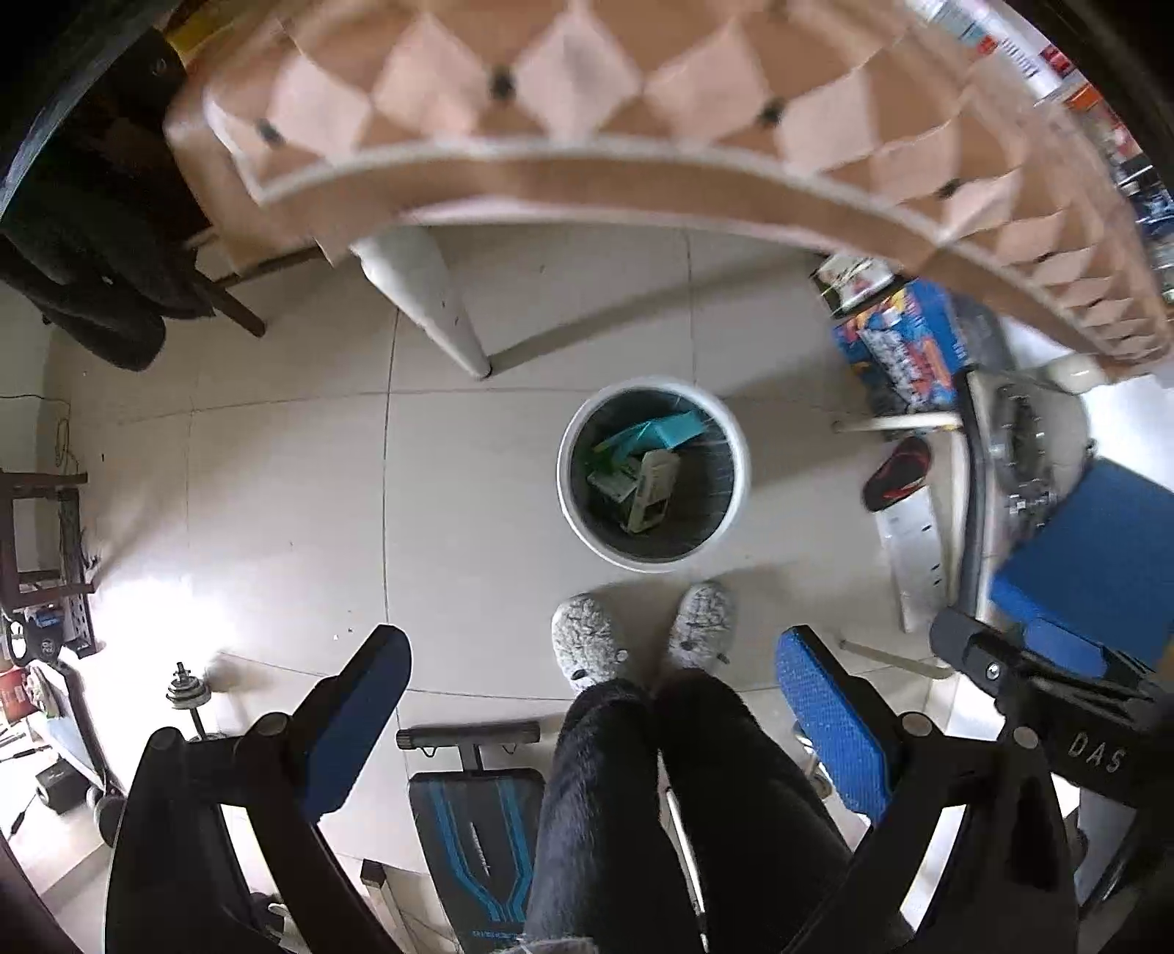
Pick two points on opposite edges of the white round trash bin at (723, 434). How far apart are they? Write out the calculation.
Real size ≈ 25.1 cm
Opposite edges: (573, 530), (730, 412)
Size in pixels = √((730 - 573)² + (530 - 412)²) = 196 px
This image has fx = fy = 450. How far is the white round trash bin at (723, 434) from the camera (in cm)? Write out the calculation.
Distance = focal length × real size / size in pixels = 450 × 25.1 / 196 = 57.6 cm
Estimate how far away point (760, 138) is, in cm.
14.7
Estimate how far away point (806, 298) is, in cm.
83.2
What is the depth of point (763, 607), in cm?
82.9
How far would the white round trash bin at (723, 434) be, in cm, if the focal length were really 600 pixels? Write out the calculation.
Distance = focal length × real size / size in pixels = 600 × 25.1 / 196 = 76.8 cm
